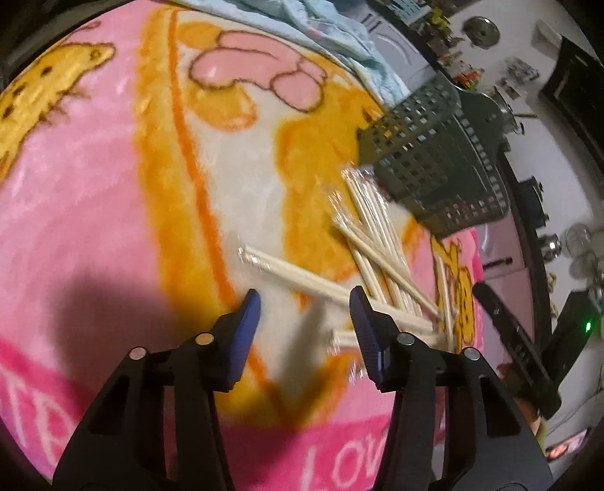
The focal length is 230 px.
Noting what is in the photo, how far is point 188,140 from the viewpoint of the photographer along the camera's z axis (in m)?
0.119

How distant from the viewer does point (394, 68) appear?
39.05 inches

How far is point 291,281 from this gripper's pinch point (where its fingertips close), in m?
0.013

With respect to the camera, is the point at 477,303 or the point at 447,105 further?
the point at 477,303

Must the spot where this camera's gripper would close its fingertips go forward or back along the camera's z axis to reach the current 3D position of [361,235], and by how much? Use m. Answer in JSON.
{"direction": "forward", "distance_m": 0.035}

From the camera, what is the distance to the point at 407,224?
24.0cm

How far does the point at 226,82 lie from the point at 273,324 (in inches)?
7.12

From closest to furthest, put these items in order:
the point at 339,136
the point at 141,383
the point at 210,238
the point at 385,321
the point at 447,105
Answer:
the point at 141,383 → the point at 385,321 → the point at 210,238 → the point at 447,105 → the point at 339,136

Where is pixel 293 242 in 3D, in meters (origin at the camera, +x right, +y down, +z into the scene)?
(-0.005, 0.001, 0.144)

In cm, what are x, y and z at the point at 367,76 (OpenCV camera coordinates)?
(10.8, -26.7, 30.1)

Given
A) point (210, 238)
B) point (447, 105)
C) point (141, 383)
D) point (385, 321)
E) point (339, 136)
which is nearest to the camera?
point (141, 383)

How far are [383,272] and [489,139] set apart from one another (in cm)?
22.2

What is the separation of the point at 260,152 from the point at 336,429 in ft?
0.649

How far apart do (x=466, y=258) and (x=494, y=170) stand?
0.654 feet

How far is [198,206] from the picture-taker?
0.114 m

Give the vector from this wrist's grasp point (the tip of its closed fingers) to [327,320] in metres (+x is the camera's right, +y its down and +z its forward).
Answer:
(0.017, 0.016, 0.011)

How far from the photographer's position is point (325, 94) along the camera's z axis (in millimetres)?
226

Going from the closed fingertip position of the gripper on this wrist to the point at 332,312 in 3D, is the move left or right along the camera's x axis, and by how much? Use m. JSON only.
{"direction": "right", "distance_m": 0.020}

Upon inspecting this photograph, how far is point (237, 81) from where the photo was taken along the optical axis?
0.156 meters

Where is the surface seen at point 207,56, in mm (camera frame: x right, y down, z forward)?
(-84, -164, 146)

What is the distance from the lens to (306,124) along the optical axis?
0.614ft

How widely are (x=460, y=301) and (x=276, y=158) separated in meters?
0.339

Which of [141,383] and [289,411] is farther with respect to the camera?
[289,411]

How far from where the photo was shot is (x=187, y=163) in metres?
0.116

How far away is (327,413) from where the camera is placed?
119mm

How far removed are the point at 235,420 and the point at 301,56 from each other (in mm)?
360
